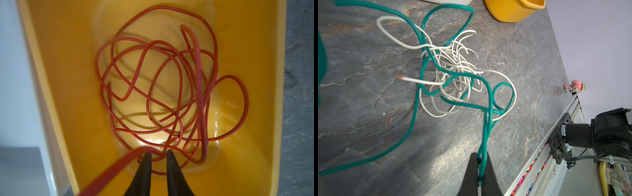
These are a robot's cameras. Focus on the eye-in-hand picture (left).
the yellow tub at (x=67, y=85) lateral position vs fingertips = left: 7.2 centimeters
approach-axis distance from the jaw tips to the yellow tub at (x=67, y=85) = 2.2 centimeters
